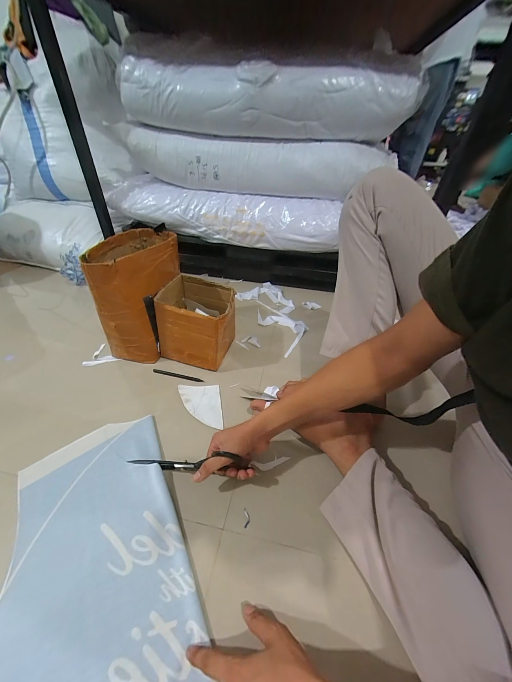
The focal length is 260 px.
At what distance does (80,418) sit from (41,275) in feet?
2.778

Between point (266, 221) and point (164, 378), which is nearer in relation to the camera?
point (164, 378)

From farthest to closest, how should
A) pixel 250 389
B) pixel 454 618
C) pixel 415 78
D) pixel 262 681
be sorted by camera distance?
pixel 415 78 → pixel 250 389 → pixel 454 618 → pixel 262 681

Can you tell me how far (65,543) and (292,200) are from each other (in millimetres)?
1040

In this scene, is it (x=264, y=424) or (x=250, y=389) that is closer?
(x=264, y=424)

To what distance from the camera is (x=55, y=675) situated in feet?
0.965

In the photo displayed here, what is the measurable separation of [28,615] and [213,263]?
0.979 metres

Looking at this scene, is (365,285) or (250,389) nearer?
(365,285)

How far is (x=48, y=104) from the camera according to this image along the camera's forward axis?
101.5 cm

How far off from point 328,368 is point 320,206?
0.712 metres

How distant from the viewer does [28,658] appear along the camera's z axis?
0.995ft

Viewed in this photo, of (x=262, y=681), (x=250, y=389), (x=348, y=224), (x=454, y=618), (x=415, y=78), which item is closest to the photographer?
(x=262, y=681)

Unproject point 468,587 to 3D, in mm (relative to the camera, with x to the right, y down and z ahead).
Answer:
(244, 282, 294)

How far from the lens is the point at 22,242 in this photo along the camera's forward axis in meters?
1.063

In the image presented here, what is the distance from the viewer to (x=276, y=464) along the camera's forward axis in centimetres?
48.7

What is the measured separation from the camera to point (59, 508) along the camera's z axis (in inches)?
16.11

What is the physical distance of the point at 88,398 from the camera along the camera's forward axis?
1.936 ft

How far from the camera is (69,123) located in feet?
2.689

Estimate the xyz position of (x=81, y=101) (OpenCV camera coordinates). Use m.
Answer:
(-0.715, -0.981, 1.051)

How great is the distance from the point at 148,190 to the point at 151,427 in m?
0.923

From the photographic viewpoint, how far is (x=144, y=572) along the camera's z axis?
0.363m

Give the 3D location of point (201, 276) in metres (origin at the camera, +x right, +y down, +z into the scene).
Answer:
(-0.230, -0.276, 1.093)

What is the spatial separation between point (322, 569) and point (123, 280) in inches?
24.38
